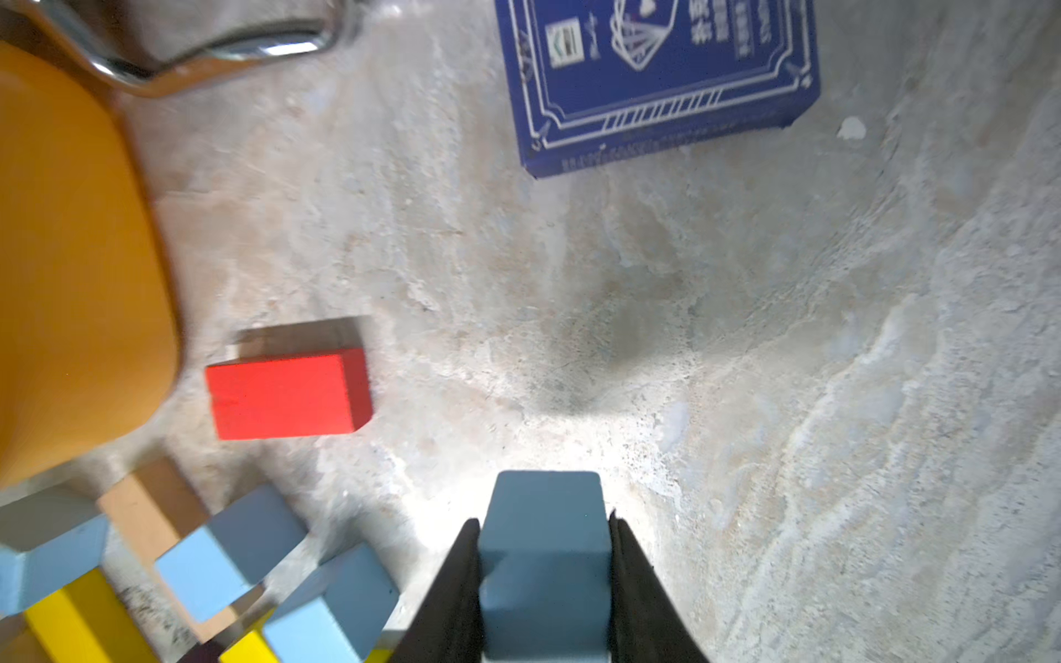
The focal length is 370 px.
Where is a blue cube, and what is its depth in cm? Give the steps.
Location: (226, 556)
Opposite edges: (209, 520), (257, 583)
Size in the image = sqrt((257 - 209)^2 + (583 - 520)^2) = 79 px
Actual size ≈ 2.9 cm
Distance from the camera = focal length * actual size / size in the image = 370 * 2.9 / 79 = 13.6 cm
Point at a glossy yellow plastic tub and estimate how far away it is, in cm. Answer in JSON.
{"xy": [101, 394], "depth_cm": 12.8}
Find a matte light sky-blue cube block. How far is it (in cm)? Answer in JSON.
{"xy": [329, 622], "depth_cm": 13.8}
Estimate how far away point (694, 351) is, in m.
0.141
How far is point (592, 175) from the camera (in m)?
0.137
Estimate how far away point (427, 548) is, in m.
0.163
